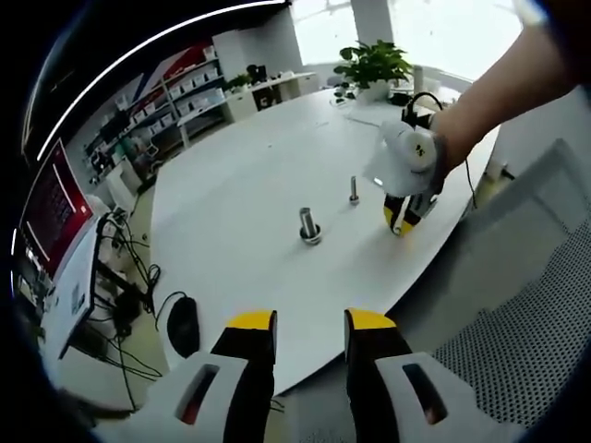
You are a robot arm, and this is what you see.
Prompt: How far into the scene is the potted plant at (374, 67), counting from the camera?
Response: around 683 millimetres

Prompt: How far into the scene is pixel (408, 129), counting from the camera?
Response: around 135 millimetres

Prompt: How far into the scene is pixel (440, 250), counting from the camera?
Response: around 276 millimetres

